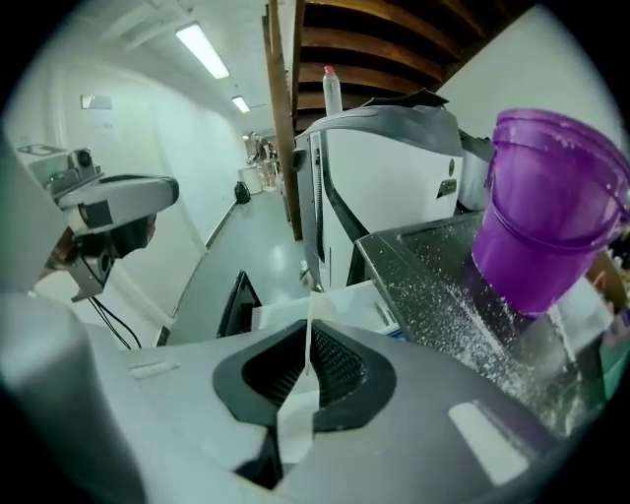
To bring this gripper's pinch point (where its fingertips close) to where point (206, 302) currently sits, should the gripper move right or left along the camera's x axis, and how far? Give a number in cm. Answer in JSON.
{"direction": "left", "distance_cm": 97.4}

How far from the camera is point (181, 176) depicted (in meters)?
1.404

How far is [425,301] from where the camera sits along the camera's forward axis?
3.98 inches

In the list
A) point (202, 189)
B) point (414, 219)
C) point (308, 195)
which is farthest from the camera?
point (202, 189)

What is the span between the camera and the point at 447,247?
5.93 inches

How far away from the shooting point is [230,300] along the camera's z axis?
0.134 m

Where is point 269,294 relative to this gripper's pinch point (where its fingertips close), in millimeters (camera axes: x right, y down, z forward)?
(-356, 349, 1084)

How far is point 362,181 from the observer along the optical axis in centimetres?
36.7

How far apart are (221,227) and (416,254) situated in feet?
9.200

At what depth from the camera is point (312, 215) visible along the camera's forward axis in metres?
0.663

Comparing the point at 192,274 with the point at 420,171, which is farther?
the point at 192,274

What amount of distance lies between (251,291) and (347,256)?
1.277 feet

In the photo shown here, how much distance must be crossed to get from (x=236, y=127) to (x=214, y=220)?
120.25 inches

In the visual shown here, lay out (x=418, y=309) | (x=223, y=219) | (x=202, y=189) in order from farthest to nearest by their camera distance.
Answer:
(x=223, y=219) > (x=202, y=189) > (x=418, y=309)

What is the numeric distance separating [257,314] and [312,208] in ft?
1.760

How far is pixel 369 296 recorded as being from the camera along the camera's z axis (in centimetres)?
17.3

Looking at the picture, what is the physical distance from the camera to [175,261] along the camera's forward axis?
1202 millimetres

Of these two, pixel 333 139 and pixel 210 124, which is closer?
pixel 333 139

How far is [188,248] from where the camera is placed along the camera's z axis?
56.74 inches

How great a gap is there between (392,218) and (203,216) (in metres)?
2.369

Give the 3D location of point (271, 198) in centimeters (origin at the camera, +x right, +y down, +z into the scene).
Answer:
(-95.4, -112.2, 329.0)

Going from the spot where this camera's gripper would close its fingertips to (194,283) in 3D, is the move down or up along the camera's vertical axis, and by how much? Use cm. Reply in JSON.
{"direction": "down", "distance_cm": 34.2}

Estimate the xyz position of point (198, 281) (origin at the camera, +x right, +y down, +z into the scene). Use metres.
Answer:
(-1.251, 0.375, 1.382)

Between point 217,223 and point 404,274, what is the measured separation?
8.999 ft

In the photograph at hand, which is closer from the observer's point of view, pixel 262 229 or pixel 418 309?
pixel 418 309

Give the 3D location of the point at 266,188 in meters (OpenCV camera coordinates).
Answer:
(-1.254, -1.586, 3.802)

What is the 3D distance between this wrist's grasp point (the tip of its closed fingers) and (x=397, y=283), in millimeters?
87
